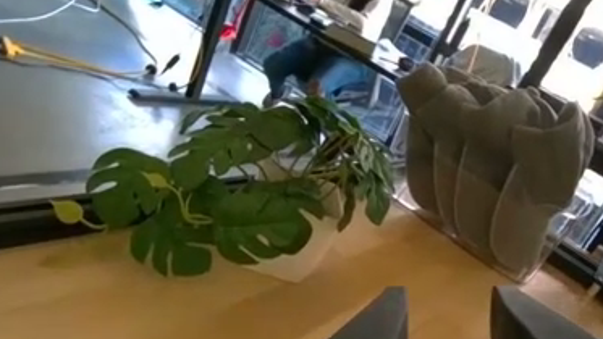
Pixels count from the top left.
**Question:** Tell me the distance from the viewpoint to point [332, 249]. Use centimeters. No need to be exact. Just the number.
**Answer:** 49

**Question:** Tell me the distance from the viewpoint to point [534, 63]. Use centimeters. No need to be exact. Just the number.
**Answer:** 116

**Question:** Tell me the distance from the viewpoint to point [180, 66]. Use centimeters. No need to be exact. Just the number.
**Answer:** 336

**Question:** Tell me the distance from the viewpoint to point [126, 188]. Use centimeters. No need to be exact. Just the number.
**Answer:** 35

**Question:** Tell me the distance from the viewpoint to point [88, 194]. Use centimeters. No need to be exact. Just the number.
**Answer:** 35

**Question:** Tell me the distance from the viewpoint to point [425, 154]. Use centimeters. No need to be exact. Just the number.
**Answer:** 63

